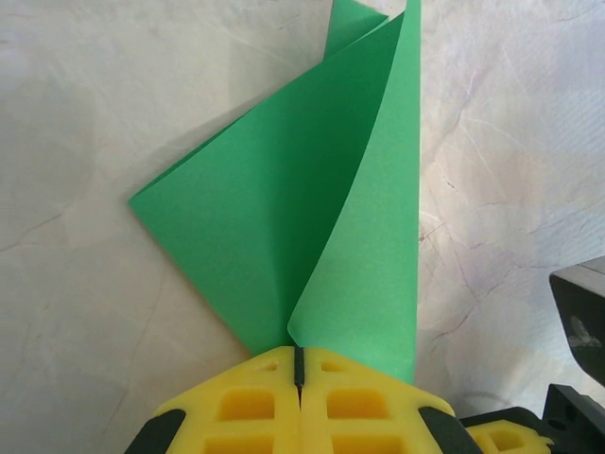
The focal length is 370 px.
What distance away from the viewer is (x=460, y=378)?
16.5cm

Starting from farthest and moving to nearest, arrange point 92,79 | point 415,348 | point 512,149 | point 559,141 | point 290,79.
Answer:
point 559,141, point 512,149, point 415,348, point 290,79, point 92,79

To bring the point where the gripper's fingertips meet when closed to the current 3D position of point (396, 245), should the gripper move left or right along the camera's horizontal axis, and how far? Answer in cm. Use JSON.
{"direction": "right", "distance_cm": 2.8}

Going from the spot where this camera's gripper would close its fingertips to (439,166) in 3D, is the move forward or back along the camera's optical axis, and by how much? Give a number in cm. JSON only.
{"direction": "forward", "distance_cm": 3.4}

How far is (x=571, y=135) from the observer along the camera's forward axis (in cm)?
19.6

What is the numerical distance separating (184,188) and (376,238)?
0.176 feet

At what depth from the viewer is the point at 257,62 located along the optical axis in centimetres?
8.0

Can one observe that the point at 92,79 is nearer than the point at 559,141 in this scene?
Yes

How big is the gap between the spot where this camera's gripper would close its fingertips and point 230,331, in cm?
2.1

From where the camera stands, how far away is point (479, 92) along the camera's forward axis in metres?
0.135

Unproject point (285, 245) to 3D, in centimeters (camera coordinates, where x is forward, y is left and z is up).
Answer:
(8.7, 0.3, -0.4)

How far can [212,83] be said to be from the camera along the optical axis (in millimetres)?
74

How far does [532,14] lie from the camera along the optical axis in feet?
0.488

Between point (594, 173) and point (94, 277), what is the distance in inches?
11.05

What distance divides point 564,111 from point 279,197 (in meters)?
0.180

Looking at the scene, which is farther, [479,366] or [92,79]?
[479,366]

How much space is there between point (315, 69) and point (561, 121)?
16.6cm

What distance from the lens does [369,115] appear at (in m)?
0.092

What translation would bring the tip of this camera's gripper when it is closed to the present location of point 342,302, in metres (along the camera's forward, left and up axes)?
(0.008, -0.012, 0.015)

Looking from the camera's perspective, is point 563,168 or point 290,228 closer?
point 290,228

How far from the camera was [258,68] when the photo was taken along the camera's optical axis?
0.080 meters

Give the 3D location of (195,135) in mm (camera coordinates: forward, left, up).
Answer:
(74, 20, 18)

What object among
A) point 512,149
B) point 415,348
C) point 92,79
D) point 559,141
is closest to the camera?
point 92,79

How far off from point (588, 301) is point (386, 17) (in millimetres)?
112

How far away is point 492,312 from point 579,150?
0.370ft

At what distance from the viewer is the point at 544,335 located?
0.737 ft

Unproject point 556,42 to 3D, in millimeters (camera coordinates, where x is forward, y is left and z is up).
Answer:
(166, -117, 84)
